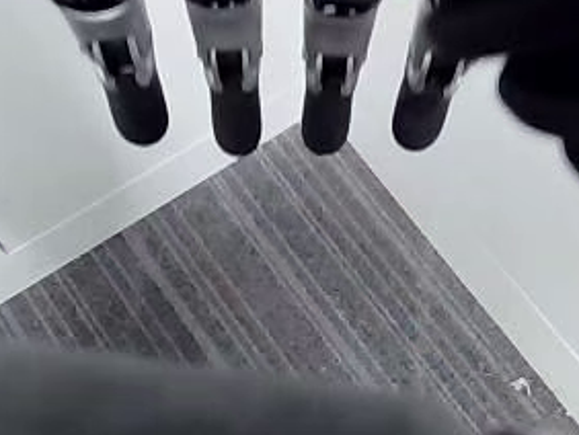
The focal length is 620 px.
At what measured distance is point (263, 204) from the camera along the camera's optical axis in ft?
2.289

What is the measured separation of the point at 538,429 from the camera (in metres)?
0.642

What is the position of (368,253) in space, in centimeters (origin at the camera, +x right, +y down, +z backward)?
(9.0, 3.9, -68.9)

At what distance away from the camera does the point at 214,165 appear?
670mm

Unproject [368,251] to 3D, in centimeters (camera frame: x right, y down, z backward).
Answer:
(9.0, 3.7, -69.0)

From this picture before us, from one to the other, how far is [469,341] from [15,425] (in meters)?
0.656

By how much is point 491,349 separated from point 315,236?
229 millimetres

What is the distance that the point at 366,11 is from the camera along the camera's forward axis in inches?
5.05

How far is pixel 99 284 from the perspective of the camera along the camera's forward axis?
0.665 m

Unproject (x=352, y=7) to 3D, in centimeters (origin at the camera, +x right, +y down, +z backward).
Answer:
(1.3, -4.2, -12.2)

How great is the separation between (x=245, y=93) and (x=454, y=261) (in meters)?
0.531

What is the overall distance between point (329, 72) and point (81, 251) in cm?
55.4

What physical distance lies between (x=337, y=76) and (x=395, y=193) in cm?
55.9

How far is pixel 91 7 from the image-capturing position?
108 mm

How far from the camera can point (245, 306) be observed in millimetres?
667

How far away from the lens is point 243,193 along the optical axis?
69.9 cm

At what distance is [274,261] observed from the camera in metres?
0.682
